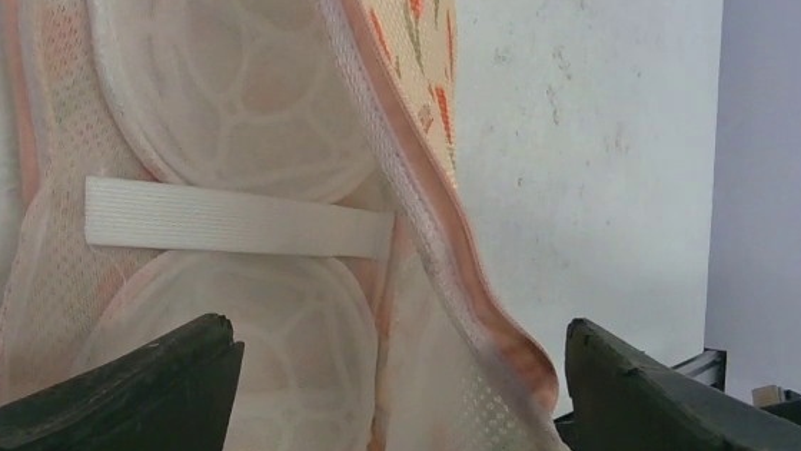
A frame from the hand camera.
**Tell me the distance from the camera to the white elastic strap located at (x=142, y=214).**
About 9.0 inches.

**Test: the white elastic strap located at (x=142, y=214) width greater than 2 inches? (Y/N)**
N.

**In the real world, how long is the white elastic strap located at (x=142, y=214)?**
About 5.3 inches.

